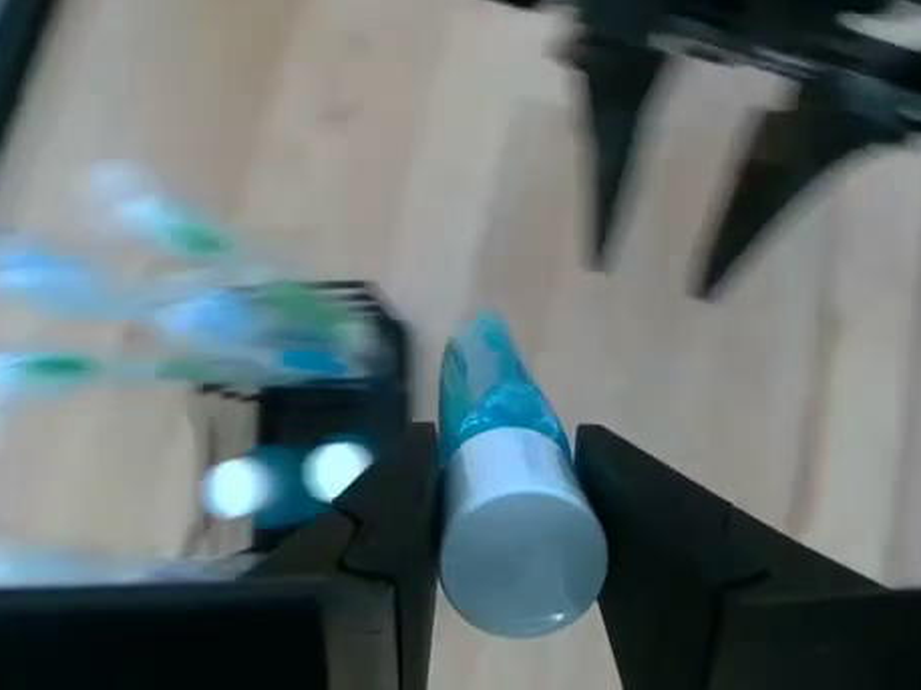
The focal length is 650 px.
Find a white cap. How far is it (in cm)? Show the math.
Pixel: (523, 550)
Opposite edges: (523, 431), (523, 636)
Size in pixels = 636 - 431 = 205 px
Actual size ~ 2.7 cm
Depth = focal length * actual size / size in pixels = 650 * 2.7 / 205 = 8.6 cm
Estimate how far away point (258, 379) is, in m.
0.250
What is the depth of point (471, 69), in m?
0.383
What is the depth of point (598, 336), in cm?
35.0
